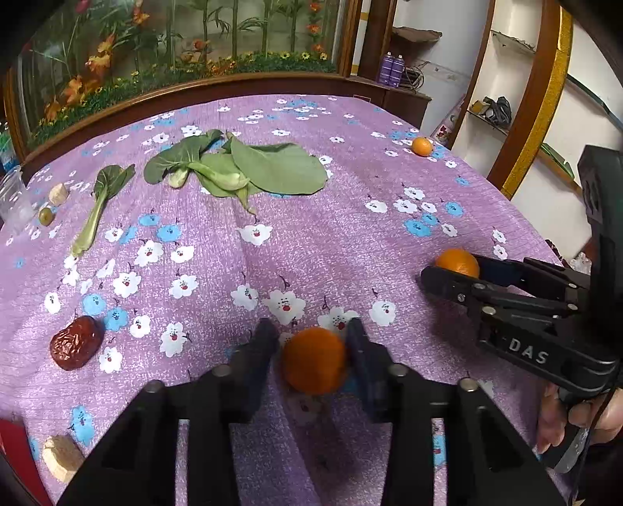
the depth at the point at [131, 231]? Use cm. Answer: Seen from the camera, the point at [131, 231] lies at a depth of 16 centimeters.
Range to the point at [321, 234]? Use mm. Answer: Along the camera's viewing axis, the point at [321, 234] is 181 millimeters out.
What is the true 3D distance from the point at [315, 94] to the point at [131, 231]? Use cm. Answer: Straight-line distance, the point at [315, 94] to the point at [131, 231]: 126 centimeters.
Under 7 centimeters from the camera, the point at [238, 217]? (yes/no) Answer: No.
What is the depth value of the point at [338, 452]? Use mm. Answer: The distance from the camera to the point at [338, 452] is 91 millimeters.
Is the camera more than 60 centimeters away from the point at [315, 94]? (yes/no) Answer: Yes.
